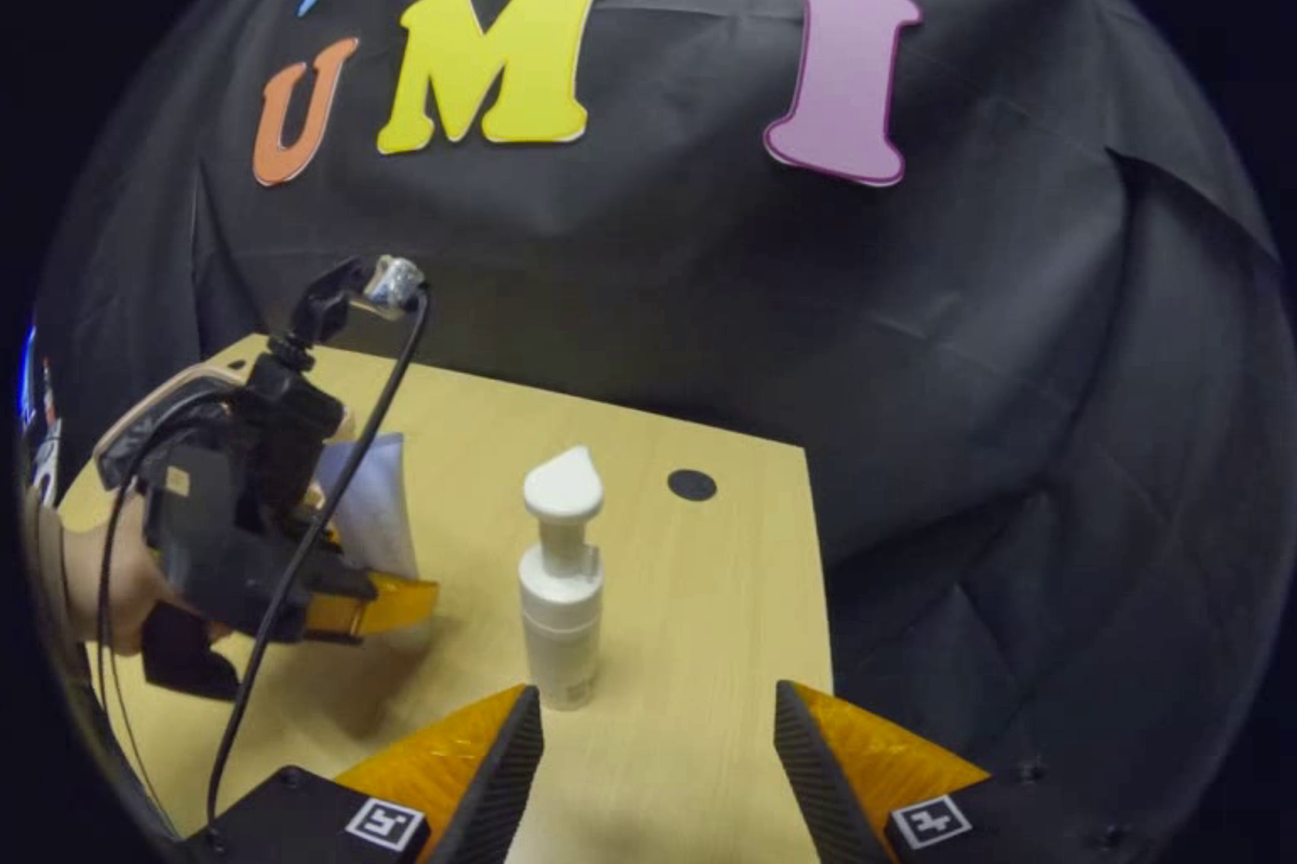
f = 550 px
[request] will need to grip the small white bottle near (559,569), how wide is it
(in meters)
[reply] 0.04
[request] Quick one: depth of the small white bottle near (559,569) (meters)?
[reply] 0.27
